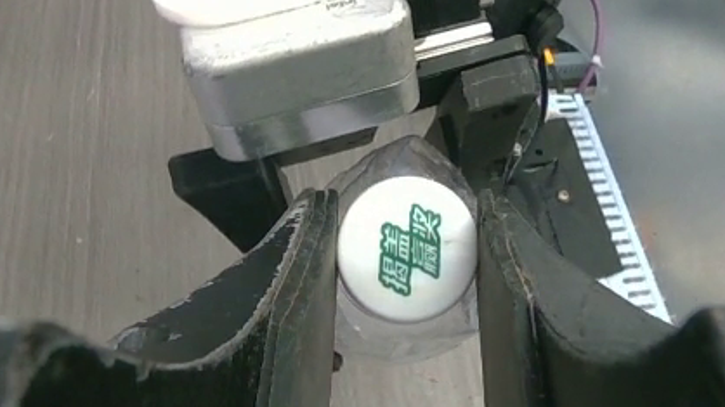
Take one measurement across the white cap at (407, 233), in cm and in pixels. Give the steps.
True span ≈ 2.8 cm
Edges: (407, 177), (407, 323)
Span in the image = 323 − 177 = 146 px
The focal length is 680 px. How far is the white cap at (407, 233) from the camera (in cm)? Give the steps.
Distance = focal length × true span / span in the image = 680 × 2.8 / 146 = 13.0 cm
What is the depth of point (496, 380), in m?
0.097
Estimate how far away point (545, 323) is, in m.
0.078
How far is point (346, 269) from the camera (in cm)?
12.9
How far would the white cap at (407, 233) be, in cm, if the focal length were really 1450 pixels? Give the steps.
Distance = focal length × true span / span in the image = 1450 × 2.8 / 146 = 27.8 cm
